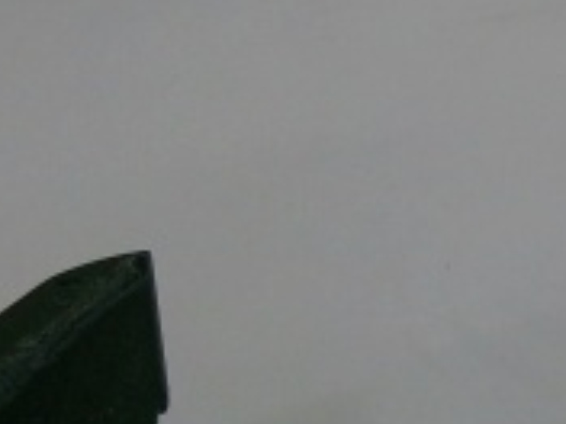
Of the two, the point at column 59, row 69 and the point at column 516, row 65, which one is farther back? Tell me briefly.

The point at column 59, row 69 is the more distant one.

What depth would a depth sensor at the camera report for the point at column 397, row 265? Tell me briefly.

I'd estimate 20.4 centimeters.

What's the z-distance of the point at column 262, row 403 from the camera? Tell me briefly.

It's about 17.5 centimeters away.

